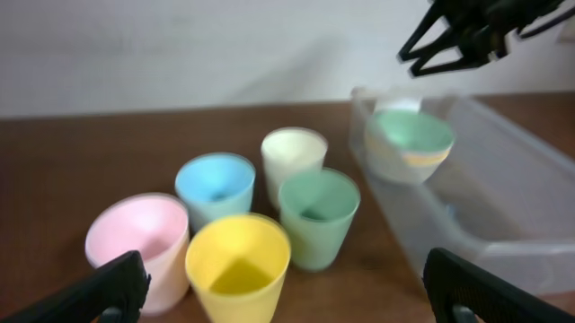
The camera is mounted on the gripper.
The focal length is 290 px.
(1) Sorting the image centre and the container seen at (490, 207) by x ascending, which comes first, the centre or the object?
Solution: the centre
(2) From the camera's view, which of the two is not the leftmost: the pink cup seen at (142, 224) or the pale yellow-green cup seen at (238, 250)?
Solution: the pale yellow-green cup
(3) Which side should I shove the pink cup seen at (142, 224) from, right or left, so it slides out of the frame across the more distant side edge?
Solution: left
